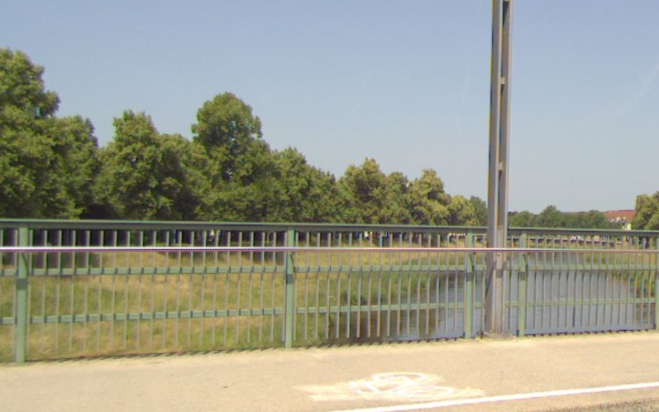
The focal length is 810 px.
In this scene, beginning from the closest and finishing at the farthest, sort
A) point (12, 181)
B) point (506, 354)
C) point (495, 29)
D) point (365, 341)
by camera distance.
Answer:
point (506, 354), point (365, 341), point (495, 29), point (12, 181)

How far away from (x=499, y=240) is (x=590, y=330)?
1.75 metres

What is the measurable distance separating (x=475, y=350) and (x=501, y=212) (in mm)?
1929

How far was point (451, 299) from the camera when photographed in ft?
31.1

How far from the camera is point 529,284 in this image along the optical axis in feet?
31.9

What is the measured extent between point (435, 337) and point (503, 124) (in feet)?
8.62

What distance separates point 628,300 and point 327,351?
422cm

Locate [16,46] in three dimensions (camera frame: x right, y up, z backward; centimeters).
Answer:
(-2477, 1251, -7328)

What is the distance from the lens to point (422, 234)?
30.7 feet

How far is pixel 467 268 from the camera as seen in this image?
9.56 meters

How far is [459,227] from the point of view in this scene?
9.52 metres

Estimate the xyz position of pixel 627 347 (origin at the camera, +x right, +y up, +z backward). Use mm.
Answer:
(3247, -1504, -8479)

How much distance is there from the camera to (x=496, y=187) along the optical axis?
9604mm

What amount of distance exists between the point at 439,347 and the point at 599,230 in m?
2.90

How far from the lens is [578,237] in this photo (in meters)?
9.93

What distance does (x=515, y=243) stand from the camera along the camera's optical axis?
9516 mm

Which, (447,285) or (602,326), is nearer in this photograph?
(447,285)

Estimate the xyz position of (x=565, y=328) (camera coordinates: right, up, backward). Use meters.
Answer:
(2.97, -1.50, -9.93)

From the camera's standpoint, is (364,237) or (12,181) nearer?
(364,237)

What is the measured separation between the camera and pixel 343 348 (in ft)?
28.8

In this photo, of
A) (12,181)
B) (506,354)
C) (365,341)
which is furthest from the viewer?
(12,181)

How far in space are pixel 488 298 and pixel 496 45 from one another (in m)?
2.92

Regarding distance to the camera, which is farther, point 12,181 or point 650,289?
point 12,181
